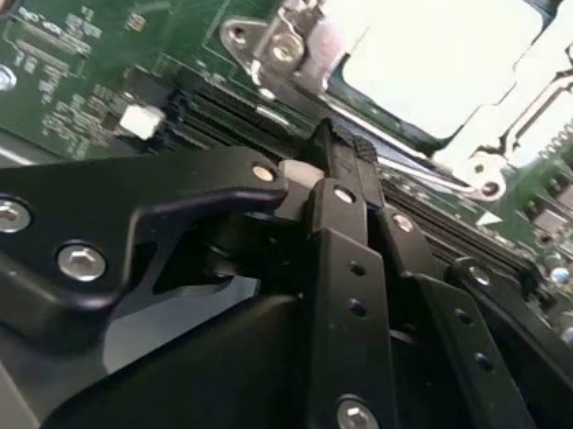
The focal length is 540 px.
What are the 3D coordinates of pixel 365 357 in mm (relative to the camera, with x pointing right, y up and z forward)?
(11, -20, 77)

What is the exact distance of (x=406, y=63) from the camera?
145 millimetres

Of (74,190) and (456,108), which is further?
(456,108)

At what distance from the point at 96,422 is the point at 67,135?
126 mm

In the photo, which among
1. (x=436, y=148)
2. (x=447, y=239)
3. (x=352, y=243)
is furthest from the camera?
(x=447, y=239)

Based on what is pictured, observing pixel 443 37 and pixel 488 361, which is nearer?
pixel 488 361

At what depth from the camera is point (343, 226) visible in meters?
0.112

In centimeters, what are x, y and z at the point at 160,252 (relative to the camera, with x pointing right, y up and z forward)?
(-2.2, -0.7, 9.8)

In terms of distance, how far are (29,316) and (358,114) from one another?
0.370ft

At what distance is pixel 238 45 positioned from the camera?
0.150 metres

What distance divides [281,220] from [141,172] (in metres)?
0.032

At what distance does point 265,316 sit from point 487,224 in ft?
0.404

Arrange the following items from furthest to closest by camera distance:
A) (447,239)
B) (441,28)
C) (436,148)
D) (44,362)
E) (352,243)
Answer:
(447,239) → (436,148) → (441,28) → (352,243) → (44,362)

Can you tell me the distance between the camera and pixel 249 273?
117 mm

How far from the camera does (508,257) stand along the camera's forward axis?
190 millimetres

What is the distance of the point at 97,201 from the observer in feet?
0.279

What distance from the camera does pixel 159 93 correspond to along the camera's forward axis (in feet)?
0.467

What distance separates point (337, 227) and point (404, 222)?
0.028 m

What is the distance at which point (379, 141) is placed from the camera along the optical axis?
16.4 cm

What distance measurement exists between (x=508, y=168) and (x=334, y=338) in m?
0.120

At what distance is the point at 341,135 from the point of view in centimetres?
15.4

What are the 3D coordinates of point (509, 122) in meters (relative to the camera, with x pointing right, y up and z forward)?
(0.066, 0.027, 0.158)

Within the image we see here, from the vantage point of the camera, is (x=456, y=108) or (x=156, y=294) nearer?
(x=156, y=294)
